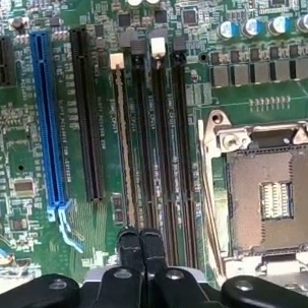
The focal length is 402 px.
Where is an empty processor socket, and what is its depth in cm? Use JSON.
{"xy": [275, 197], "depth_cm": 21.2}
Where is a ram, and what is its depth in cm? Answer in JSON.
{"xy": [121, 146], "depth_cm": 21.2}
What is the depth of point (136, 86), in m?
0.21
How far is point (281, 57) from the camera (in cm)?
20.6
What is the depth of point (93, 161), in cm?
20.6
